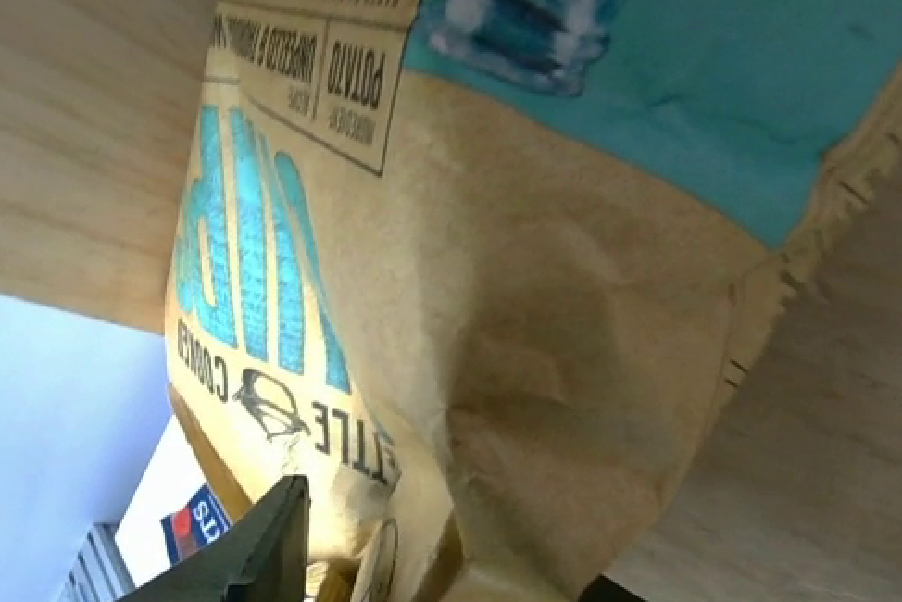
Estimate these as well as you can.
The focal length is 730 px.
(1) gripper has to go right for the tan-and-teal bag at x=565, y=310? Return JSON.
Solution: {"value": true}
